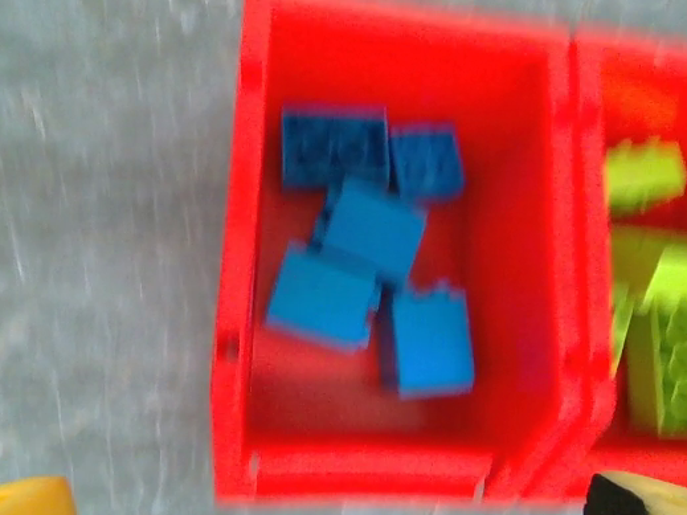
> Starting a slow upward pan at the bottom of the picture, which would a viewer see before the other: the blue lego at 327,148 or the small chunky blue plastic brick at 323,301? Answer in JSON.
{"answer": "the small chunky blue plastic brick"}
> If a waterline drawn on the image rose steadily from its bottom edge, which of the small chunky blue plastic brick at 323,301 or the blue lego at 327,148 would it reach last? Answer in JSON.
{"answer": "the blue lego"}
